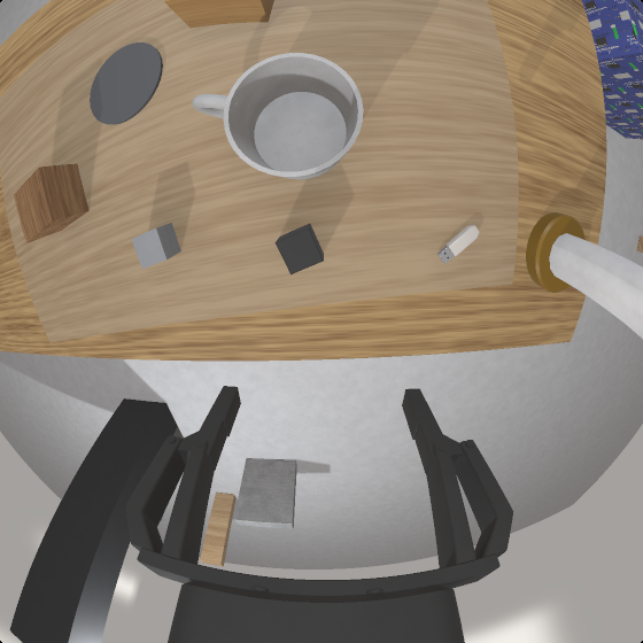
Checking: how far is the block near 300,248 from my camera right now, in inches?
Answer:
8
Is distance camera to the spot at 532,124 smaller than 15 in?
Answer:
yes
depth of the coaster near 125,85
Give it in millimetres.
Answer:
153
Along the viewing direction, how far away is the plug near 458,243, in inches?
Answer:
9
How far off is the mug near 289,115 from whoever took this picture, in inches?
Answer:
7
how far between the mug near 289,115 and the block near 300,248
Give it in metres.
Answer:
0.11
